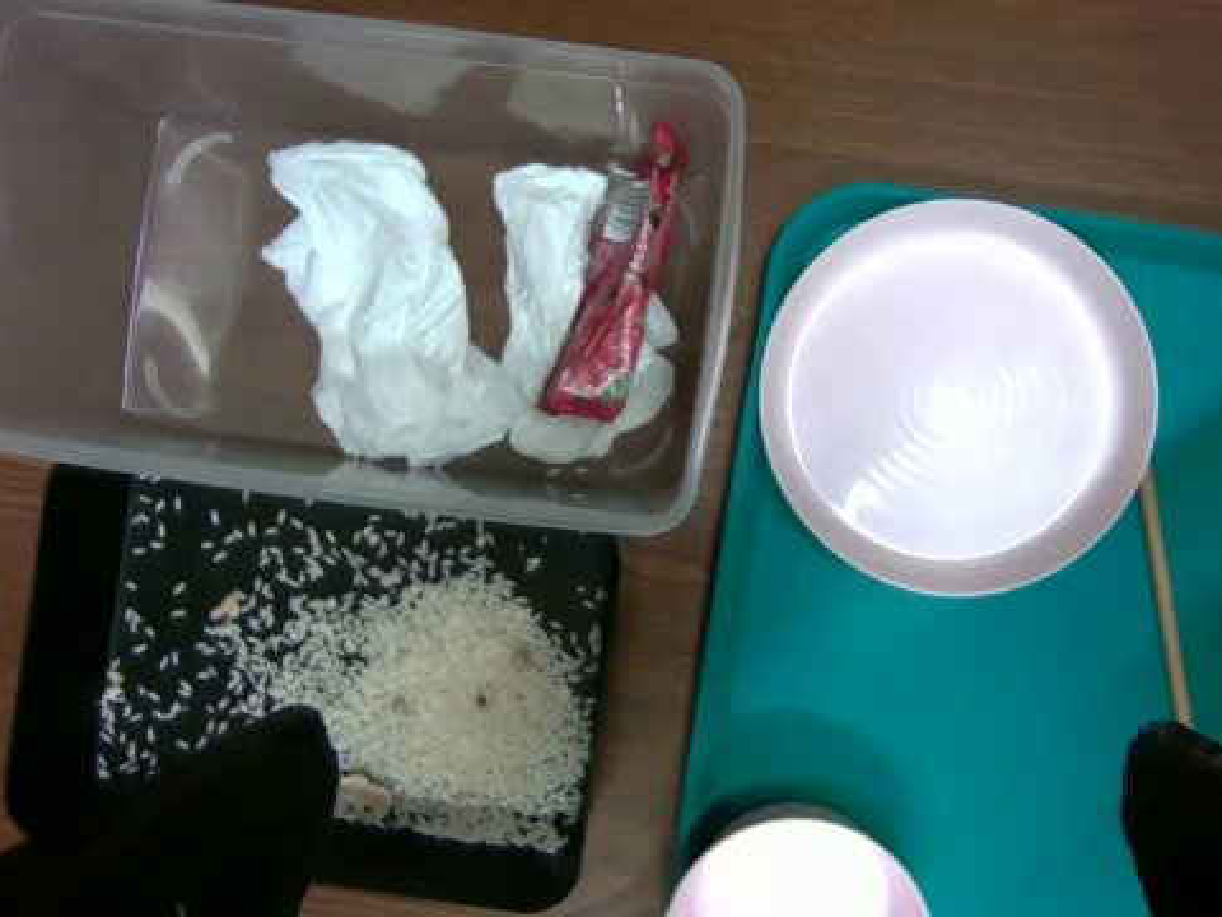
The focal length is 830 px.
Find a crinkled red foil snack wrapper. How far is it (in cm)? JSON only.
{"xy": [609, 304], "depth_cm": 36.7}
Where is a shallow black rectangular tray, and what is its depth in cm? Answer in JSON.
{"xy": [70, 666], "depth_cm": 39.2}
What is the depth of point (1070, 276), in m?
0.39
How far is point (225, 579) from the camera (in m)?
0.40
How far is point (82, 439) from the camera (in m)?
0.34
